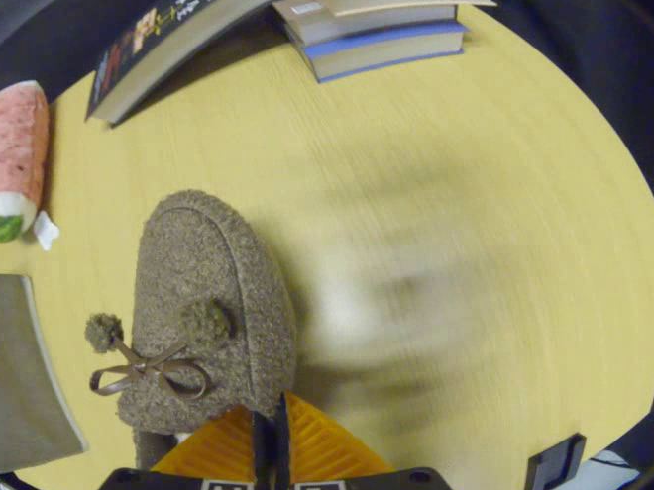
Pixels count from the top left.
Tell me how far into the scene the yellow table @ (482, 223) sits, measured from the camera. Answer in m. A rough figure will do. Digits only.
0.22
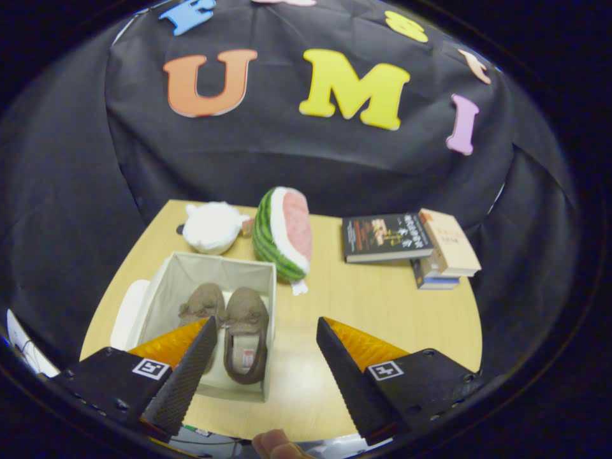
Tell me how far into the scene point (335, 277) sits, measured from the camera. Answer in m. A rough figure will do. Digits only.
0.52
